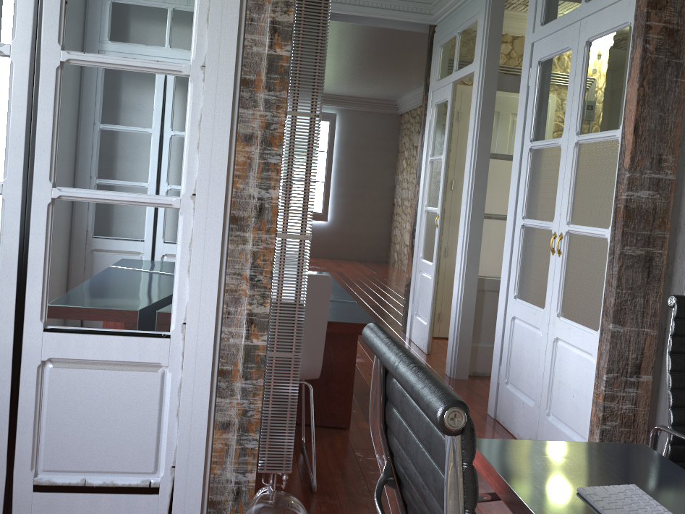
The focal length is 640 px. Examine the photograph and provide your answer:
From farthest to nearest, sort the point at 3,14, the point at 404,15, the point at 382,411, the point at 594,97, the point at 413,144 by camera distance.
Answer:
the point at 413,144, the point at 404,15, the point at 594,97, the point at 3,14, the point at 382,411

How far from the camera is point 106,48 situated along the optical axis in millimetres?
2000

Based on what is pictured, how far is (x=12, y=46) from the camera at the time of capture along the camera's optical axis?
6.38 ft

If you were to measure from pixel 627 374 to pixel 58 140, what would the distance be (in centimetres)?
206

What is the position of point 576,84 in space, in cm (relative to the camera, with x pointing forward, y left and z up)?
(310, -114, 84)

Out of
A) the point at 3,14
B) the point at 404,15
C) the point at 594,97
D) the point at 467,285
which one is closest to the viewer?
the point at 3,14

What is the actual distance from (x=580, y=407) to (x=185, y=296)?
1869 millimetres

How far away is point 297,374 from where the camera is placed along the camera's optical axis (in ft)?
7.08

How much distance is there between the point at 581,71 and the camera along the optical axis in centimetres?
306

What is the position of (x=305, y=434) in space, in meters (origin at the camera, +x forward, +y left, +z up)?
(3.32, 0.19, -0.90)

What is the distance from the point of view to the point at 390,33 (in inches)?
269

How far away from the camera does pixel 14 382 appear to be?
6.77 feet

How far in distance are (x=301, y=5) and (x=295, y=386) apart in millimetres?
1248

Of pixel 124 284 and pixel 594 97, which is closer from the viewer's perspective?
pixel 124 284

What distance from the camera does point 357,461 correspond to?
3049 mm

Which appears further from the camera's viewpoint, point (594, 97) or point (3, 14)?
point (594, 97)

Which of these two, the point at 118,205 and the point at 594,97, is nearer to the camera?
the point at 118,205

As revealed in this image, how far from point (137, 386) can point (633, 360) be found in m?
1.69

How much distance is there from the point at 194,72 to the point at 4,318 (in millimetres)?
990

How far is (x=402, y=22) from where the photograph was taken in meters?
5.79

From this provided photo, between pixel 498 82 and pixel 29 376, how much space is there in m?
3.61

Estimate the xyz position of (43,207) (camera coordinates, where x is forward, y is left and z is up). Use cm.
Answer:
(201, 95, 16)

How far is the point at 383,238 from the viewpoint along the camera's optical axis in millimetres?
12104
